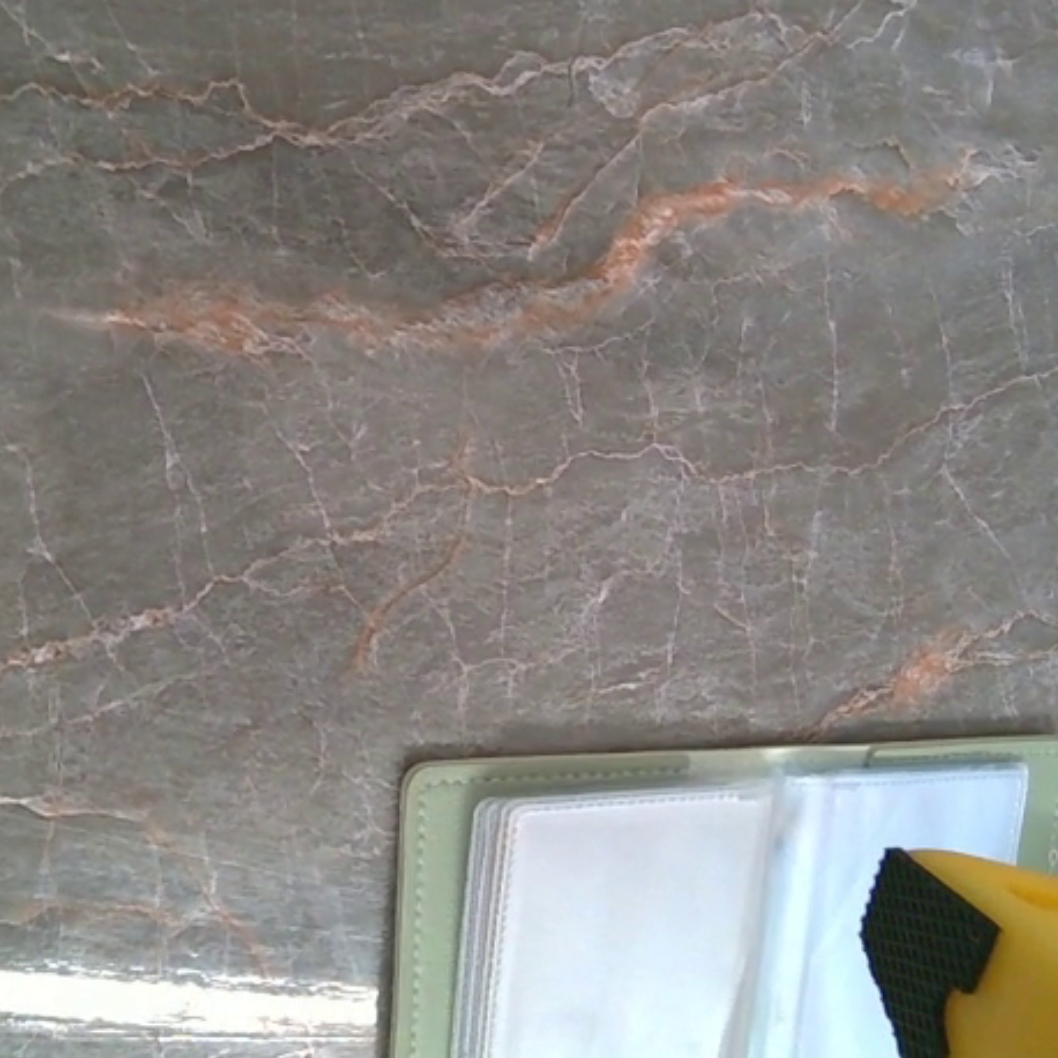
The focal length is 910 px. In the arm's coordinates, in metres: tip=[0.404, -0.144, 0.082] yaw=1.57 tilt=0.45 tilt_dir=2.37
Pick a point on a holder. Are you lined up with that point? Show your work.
Holder: pixel (735, 922)
Spot straight below the gripper: (298, 705)
Error right in the picture ≈ 0.083 m
Error up in the picture ≈ -0.049 m
Picture right, in the arm's axes = (cos(yaw), sin(yaw)) = (cos(1.57), sin(1.57)) = (0.001, 1.000)
Picture up, in the arm's axes = (-sin(yaw), cos(yaw)) = (-1.000, 0.001)
Move = error right × picture right + error up × picture up = 0.083 × (0.001, 1.000) + (-0.049) × (-1.000, 0.001) = (0.049, 0.083) m
Goal = tip + move = (0.404, -0.144) + (0.049, 0.083) = (0.453, -0.061) m
Length of the move = √(0.049² + 0.083²) = 0.096 m
Lined up (within 0.02 m)? 0.096 ≥ 0.02, so no
